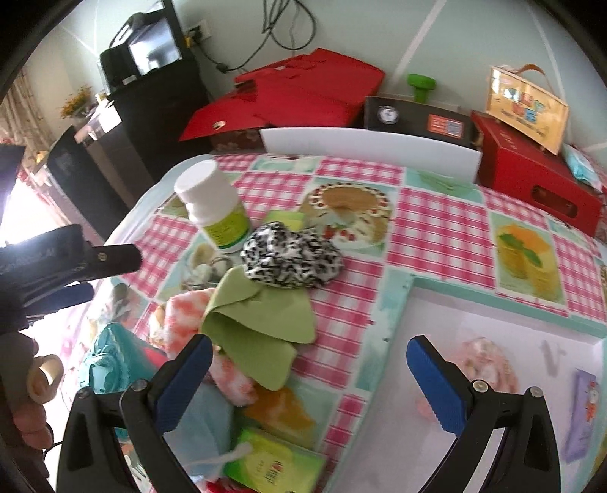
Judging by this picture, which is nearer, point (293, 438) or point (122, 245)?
point (122, 245)

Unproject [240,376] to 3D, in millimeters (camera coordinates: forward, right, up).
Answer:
(140, -45, -73)

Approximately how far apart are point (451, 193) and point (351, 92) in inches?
9.64

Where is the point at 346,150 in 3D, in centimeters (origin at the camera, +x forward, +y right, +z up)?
(35.9, 6.7, 19.9)

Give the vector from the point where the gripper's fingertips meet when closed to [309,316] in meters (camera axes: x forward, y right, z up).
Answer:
(0.067, 0.000, -0.006)

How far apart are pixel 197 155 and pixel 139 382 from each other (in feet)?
2.422

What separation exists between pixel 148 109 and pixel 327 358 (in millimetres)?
716

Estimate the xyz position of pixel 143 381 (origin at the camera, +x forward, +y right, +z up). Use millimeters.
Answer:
(63, -61, -42)

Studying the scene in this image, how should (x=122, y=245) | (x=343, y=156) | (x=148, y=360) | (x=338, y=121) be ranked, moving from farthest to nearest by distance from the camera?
(x=343, y=156)
(x=338, y=121)
(x=148, y=360)
(x=122, y=245)

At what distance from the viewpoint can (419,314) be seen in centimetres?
17.7

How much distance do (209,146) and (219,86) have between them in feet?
0.815

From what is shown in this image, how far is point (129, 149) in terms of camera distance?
20.59 inches

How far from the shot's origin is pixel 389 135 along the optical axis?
1.012 ft

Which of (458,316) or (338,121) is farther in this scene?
(338,121)

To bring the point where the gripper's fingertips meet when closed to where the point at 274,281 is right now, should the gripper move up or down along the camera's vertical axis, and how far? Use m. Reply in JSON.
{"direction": "up", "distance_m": 0.024}

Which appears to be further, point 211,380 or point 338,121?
point 338,121

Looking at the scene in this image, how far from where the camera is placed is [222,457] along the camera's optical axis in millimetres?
111

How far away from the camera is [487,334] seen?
152 mm

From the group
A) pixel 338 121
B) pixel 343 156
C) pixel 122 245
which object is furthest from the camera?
pixel 343 156

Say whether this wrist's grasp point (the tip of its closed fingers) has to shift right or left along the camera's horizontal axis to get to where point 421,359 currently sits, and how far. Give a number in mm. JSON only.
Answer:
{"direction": "right", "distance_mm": 48}

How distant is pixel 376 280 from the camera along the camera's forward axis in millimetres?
208

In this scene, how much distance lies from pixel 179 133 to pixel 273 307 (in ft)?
2.119

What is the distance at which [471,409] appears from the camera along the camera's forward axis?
5.2 centimetres

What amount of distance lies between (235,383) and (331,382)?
7.3cm

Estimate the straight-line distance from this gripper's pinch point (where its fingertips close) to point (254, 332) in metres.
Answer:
0.052

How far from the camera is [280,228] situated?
192 millimetres

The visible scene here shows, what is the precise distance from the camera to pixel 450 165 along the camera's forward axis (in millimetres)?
295
